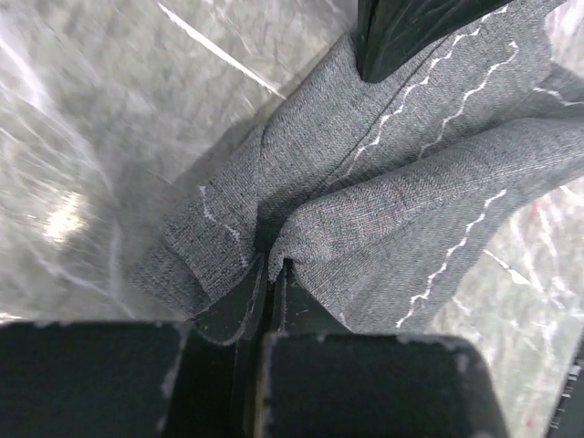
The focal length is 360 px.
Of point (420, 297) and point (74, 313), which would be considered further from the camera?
point (420, 297)

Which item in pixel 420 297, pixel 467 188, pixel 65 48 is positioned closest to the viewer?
pixel 65 48

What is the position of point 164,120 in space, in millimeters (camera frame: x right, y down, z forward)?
(-51, -41, 145)

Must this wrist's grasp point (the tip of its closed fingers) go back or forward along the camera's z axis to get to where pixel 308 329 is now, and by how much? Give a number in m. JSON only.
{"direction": "back", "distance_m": 0.074}

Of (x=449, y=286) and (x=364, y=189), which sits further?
(x=449, y=286)

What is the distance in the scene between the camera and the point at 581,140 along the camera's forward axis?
179mm

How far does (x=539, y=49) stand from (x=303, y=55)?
151 millimetres

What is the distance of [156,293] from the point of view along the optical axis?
0.14m

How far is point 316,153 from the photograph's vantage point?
0.552ft

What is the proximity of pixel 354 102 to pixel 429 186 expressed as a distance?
55 millimetres

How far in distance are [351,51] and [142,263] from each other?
13.6cm

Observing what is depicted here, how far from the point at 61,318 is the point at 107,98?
0.09 meters

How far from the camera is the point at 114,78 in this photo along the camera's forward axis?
0.14 metres

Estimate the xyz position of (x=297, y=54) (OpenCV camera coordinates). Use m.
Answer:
(0.003, -0.078, 0.167)

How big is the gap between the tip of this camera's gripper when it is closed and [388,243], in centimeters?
6.8

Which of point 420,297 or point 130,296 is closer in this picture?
point 130,296

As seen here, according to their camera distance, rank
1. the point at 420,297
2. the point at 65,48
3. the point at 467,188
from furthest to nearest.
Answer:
the point at 420,297 → the point at 467,188 → the point at 65,48

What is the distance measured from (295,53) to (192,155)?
0.226ft

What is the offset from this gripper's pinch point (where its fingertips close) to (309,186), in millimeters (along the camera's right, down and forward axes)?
(15, -34, 20)

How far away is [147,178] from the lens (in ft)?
0.47

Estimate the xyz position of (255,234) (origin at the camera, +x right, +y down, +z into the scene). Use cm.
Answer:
(-1.6, 0.6, 16.1)

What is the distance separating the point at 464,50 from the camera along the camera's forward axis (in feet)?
0.64

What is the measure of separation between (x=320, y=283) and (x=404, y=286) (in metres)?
0.07

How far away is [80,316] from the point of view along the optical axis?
13.9 cm

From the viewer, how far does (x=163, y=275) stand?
0.14 meters

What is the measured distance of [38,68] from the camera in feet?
0.41

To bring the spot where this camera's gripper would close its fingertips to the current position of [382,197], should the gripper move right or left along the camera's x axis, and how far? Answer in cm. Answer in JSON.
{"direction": "right", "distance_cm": 4.6}
